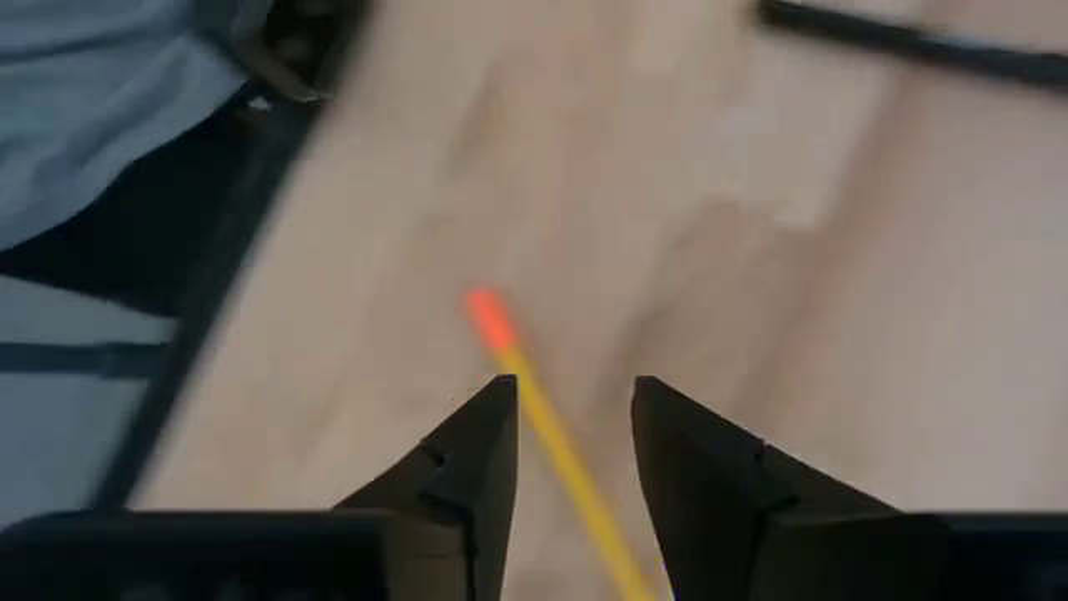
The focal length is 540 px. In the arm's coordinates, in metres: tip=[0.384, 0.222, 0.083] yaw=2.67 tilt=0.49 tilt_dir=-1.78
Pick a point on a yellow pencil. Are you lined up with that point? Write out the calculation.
Yellow pencil: at (484, 303)
Where the gripper would land: (592, 380)
Error right in the image ≈ -0.040 m
Error up in the image ≈ 0.028 m
Image right, in the arm's axes = (cos(yaw), sin(yaw)) = (cos(2.67), sin(2.67)) = (-0.891, 0.454)
Image up, in the arm's axes = (-sin(yaw), cos(yaw)) = (-0.454, -0.891)
Move = error right × image right + error up × image up = -0.040 × (-0.891, 0.454) + 0.028 × (-0.454, -0.891) = (0.023, -0.043) m
Goal = tip + move = (0.384, 0.222) + (0.023, -0.043) = (0.407, 0.179) m
Length of the move = √(0.023² + (-0.043)²) = 0.049 m
Lined up (within 0.02 m)? 0.049 ≥ 0.02, so no
